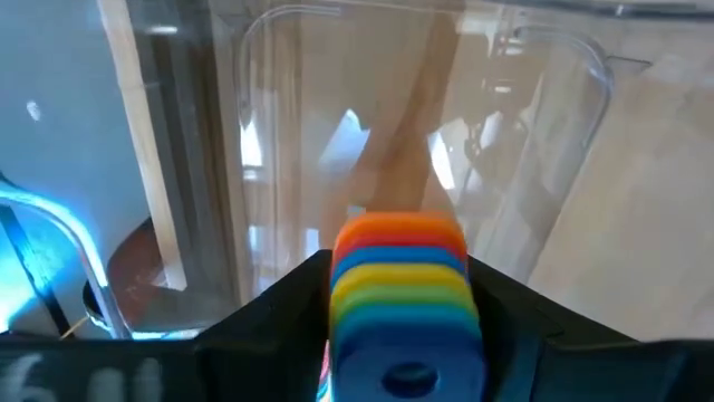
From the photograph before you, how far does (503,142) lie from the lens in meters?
0.150

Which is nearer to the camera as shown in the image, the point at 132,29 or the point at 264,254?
the point at 132,29

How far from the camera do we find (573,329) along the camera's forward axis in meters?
0.061

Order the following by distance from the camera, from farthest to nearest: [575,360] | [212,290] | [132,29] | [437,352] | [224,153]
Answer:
[212,290]
[224,153]
[132,29]
[437,352]
[575,360]

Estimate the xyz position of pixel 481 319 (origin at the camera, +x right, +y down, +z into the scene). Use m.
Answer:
(0.027, 0.026, 0.080)

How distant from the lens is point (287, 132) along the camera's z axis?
15.8 cm

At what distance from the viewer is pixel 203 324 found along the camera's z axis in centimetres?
18.8

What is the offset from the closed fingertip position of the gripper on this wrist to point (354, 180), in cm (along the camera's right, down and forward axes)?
(-1.3, -3.0, 5.8)

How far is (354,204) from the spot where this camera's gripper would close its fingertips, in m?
0.069

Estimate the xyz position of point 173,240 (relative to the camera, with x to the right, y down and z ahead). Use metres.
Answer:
(-0.093, 0.018, 0.179)

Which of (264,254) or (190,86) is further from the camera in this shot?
(264,254)

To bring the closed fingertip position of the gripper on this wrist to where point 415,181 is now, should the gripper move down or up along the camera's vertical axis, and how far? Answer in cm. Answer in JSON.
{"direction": "up", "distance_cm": 2.9}

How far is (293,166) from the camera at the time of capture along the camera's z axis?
16.7 centimetres

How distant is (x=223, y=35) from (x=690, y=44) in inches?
6.62

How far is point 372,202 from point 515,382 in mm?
113

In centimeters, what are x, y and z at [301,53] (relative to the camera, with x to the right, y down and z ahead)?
(-2.2, -5.9, 14.0)

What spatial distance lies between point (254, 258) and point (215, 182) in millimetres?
51

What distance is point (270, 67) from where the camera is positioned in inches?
5.68

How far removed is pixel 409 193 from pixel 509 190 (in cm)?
4.4

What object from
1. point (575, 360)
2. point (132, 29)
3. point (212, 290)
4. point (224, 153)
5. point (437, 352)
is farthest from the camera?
point (212, 290)

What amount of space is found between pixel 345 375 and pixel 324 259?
0.030 m

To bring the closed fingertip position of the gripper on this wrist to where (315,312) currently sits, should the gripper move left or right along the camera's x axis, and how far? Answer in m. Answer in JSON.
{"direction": "left", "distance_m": 0.020}

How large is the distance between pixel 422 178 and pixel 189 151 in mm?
102

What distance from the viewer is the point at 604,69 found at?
131 millimetres

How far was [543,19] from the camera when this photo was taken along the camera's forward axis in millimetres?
125

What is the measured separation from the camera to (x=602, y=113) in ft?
0.457

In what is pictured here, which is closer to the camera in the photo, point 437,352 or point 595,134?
point 437,352
